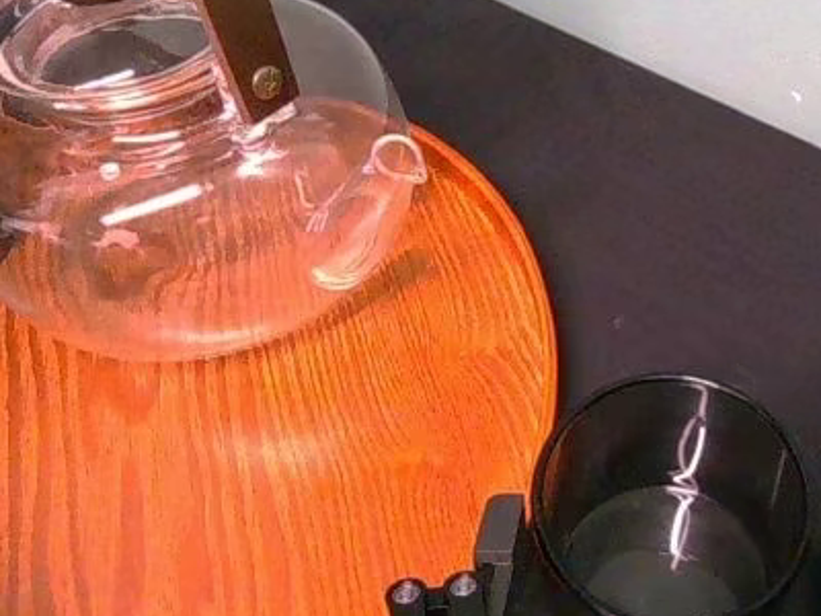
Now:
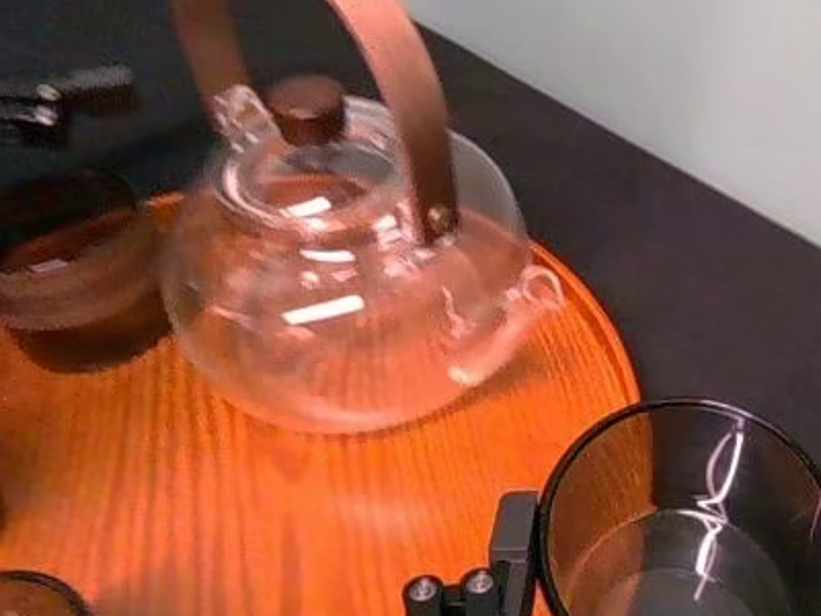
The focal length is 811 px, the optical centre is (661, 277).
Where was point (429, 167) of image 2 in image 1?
[240, 16]
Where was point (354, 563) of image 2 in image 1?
[211, 509]
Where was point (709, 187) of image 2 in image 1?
[627, 64]
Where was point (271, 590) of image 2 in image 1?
[109, 549]
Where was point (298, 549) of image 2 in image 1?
[143, 498]
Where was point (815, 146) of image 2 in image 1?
[741, 1]
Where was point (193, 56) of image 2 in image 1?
out of view
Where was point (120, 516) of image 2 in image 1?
out of view
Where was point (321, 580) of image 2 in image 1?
[170, 531]
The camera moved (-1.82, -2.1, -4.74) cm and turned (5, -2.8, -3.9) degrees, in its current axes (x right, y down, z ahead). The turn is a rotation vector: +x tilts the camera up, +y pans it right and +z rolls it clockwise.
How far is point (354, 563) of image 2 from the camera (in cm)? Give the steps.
Same point in image 1: (211, 509)
Lens distortion: small
With the camera's turn undone = (211, 509) rotated by (-5, 2.8, 3.9) degrees = (233, 550)
Shift in x = 233 - 354 = -121 px
Pixels from centre = 233 - 661 = -428 px
Depth = (focal length · move right - pixels from centre · move ahead) / shift = (811 · (-1.82) - (-428) · (-4.74)) / (-121) = (-1476.02 - 2028.72) / (-121) = -3504.74 / (-121) = 29.0 cm
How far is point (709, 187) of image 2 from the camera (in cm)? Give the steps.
Same point in image 1: (627, 64)
Lens distortion: small
With the camera's turn undone = (627, 64) rotated by (-5, 2.8, 3.9) degrees = (679, 138)
Shift in y = 138 - 187 = -49 px
Pixels from centre = 138 - 277 = -139 px
Depth = (focal length · move down - pixels from centre · move ahead) / shift = (811 · (-2.1) - (-139) · (-4.74)) / (-49) = (-1703.1 - 658.86) / (-49) = -2361.96 / (-49) = 48.2 cm
